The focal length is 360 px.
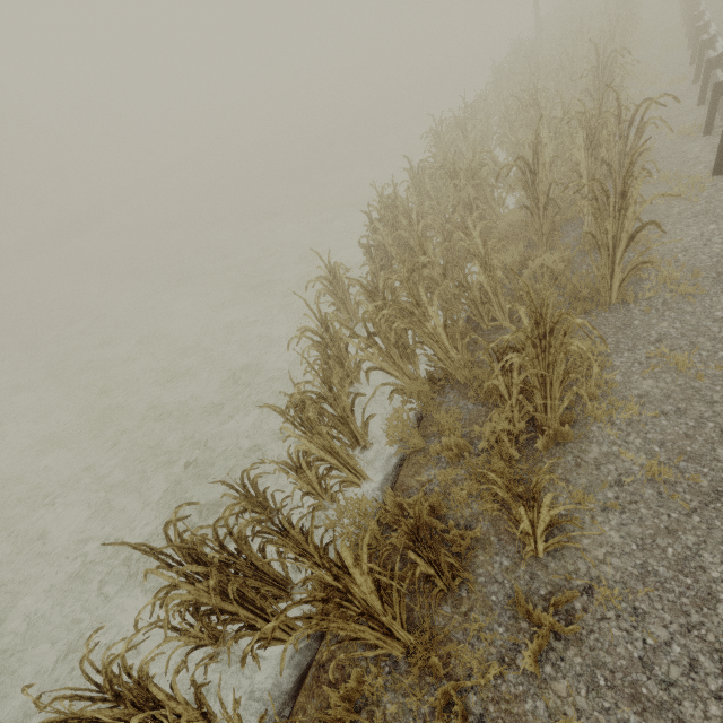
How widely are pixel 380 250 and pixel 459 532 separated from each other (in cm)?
568

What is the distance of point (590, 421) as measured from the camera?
3807mm

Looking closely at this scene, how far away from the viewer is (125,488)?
6.59 metres

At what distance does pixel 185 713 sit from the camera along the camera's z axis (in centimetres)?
274

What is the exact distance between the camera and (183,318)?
1203cm

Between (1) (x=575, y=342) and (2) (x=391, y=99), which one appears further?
(2) (x=391, y=99)

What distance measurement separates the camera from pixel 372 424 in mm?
5508

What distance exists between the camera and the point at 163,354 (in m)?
10.5

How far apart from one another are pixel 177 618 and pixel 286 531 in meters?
2.13

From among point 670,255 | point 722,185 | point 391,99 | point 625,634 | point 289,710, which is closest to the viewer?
point 625,634

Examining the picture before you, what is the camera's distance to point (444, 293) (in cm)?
613

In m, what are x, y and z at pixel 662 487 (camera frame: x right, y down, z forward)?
(2.62, 1.10, 3.15)

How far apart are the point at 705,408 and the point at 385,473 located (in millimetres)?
3351

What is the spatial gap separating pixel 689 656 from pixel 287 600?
10.6 feet

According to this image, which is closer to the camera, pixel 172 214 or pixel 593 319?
pixel 593 319

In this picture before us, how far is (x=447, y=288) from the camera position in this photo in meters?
5.82

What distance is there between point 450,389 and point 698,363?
2646 millimetres

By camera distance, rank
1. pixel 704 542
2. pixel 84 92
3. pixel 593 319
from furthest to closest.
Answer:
pixel 84 92 > pixel 593 319 > pixel 704 542

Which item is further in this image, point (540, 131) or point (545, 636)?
point (540, 131)

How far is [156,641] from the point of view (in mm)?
4273
